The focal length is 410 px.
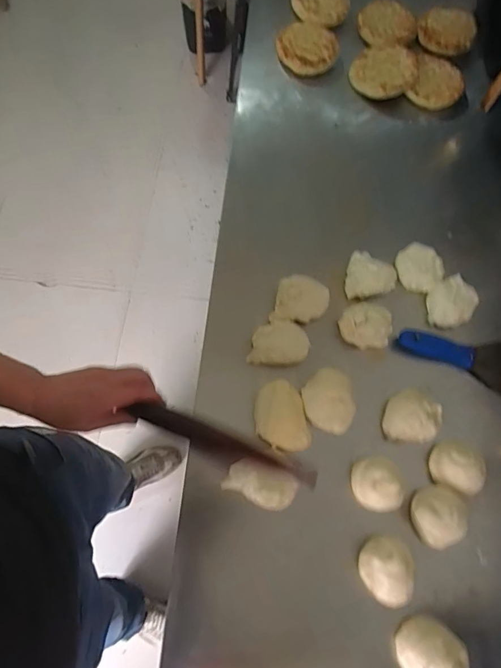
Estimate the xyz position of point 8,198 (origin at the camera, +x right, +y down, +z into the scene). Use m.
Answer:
(-1.116, -0.625, 1.894)

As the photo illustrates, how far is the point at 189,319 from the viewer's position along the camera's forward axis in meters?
1.72

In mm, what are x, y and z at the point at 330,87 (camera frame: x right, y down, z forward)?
(164, -507, 843)

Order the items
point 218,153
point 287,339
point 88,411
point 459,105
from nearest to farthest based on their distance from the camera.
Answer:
point 88,411
point 287,339
point 459,105
point 218,153

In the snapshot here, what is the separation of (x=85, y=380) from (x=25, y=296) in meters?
1.42

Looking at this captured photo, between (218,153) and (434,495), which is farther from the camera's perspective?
(218,153)

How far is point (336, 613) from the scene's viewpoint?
706 millimetres

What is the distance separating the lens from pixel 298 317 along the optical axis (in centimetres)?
66.1

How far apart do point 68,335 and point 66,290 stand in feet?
0.63

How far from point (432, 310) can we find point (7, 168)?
2076 millimetres

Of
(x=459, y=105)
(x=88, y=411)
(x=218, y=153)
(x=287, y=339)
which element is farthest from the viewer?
(x=218, y=153)

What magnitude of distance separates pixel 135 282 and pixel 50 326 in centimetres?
42.6

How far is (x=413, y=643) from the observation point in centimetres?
50.8

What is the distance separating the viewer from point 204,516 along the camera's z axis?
90.0 cm

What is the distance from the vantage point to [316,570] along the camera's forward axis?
0.77 m

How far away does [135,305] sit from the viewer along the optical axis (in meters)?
1.70

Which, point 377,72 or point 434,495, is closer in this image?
point 434,495

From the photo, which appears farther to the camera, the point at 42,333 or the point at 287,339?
the point at 42,333

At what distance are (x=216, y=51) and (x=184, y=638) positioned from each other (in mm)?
2312

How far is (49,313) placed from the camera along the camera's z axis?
1770mm

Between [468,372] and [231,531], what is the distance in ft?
1.84

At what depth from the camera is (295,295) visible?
0.66 meters

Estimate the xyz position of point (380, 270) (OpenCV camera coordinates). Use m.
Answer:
(0.212, -0.103, 0.674)
